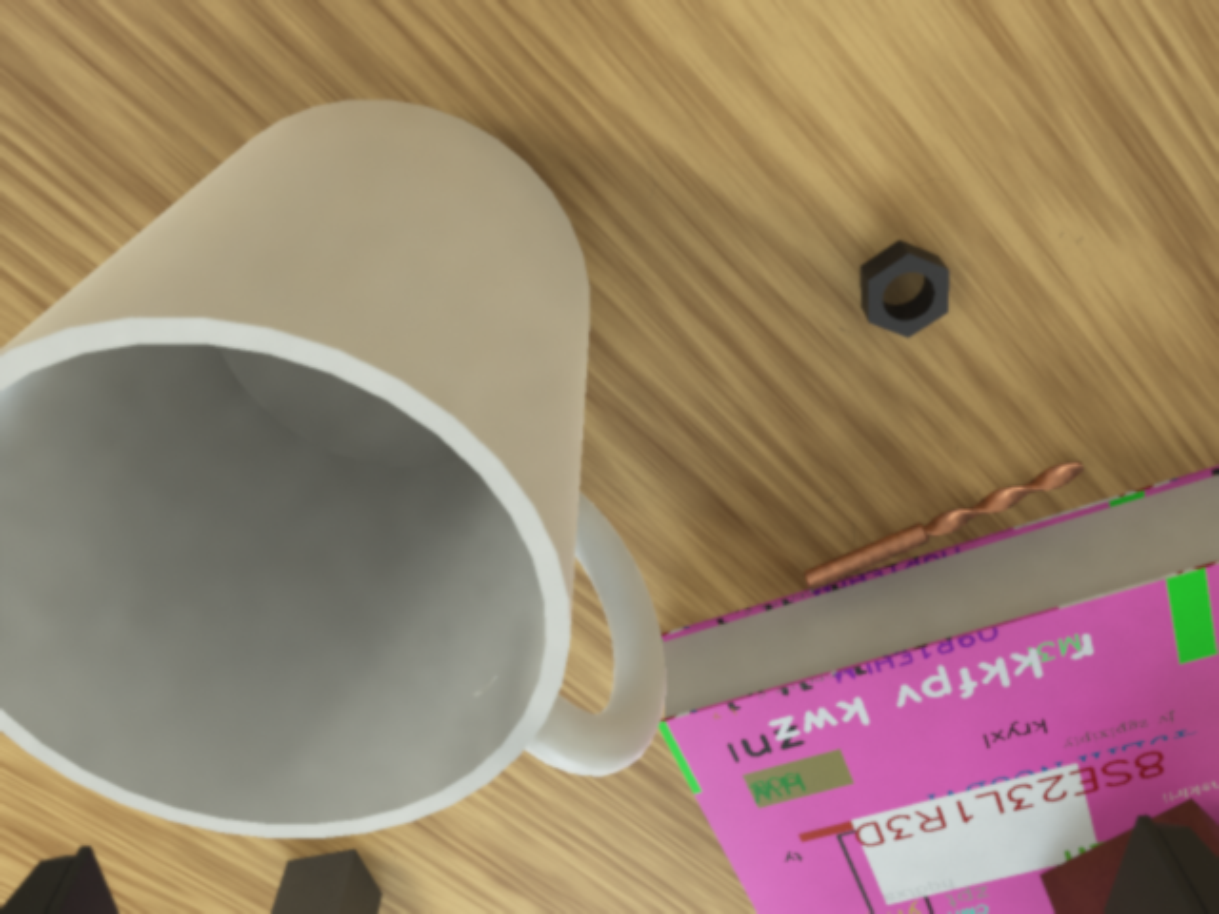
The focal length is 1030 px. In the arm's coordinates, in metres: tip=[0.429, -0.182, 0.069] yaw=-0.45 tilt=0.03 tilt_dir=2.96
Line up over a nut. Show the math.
Nut: pixel (913, 309)
Going straight down, the gripper lands at: (618, 340)
Error right in the image ≈ 0.061 m
Error up in the image ≈ 0.009 m
Image right, in the arm's axes = (cos(yaw), sin(yaw)) = (cos(-0.45), sin(-0.45)) = (0.900, -0.435)
Image up, in the arm's axes = (-sin(yaw), cos(yaw)) = (0.435, 0.900)
Move = error right * image right + error up * image up = 0.061 * (0.900, -0.435) + 0.009 * (0.435, 0.900) = (0.059, -0.018) m
Goal = tip + move = (0.429, -0.182) + (0.059, -0.018) = (0.488, -0.200) m
Length of the move = sqrt(0.059^2 + (-0.018)^2) = 0.062 m
Lined up to begin with (within 0.02 m)? 0.062 >= 0.02, so no
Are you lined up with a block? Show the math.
Block: pixel (328, 886)
Going straight down, the gripper lands at: (618, 340)
Error right in the image ≈ -0.087 m
Error up in the image ≈ -0.167 m
Image right, in the arm's axes = (cos(yaw), sin(yaw)) = (cos(-0.45), sin(-0.45)) = (0.900, -0.435)
Image up, in the arm's axes = (-sin(yaw), cos(yaw)) = (0.435, 0.900)
Move = error right * image right + error up * image up = -0.087 * (0.900, -0.435) + (-0.167) * (0.435, 0.900) = (-0.151, -0.112) m
Goal = tip + move = (0.429, -0.182) + (-0.151, -0.112) = (0.278, -0.294) m
Length of the move = sqrt((-0.151)^2 + (-0.112)^2) = 0.188 m
Lined up (within 0.02 m)? 0.188 >= 0.02, so no
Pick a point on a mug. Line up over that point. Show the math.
Mug: pixel (301, 515)
Going straight down, the gripper lands at: (618, 340)
Error right in the image ≈ -0.065 m
Error up in the image ≈ -0.025 m
Image right, in the arm's axes = (cos(yaw), sin(yaw)) = (cos(-0.45), sin(-0.45)) = (0.900, -0.435)
Image up, in the arm's axes = (-sin(yaw), cos(yaw)) = (0.435, 0.900)
Move = error right * image right + error up * image up = -0.065 * (0.900, -0.435) + (-0.025) * (0.435, 0.900) = (-0.069, 0.006) m
Goal = tip + move = (0.429, -0.182) + (-0.069, 0.006) = (0.360, -0.176) m
Length of the move = sqrt((-0.069)^2 + 0.006^2) = 0.069 m
Lined up to begin with (within 0.02 m)? 0.069 >= 0.02, so no
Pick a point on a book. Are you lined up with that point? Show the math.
Book: pixel (960, 711)
Going straight down, the gripper lands at: (618, 340)
Error right in the image ≈ 0.078 m
Error up in the image ≈ -0.080 m
Image right, in the arm's axes = (cos(yaw), sin(yaw)) = (cos(-0.45), sin(-0.45)) = (0.900, -0.435)
Image up, in the arm's axes = (-sin(yaw), cos(yaw)) = (0.435, 0.900)
Move = error right * image right + error up * image up = 0.078 * (0.900, -0.435) + (-0.080) * (0.435, 0.900) = (0.035, -0.106) m
Goal = tip + move = (0.429, -0.182) + (0.035, -0.106) = (0.464, -0.288) m
Length of the move = sqrt(0.035^2 + (-0.106)^2) = 0.112 m
Lined up (within 0.02 m)? 0.112 >= 0.02, so no
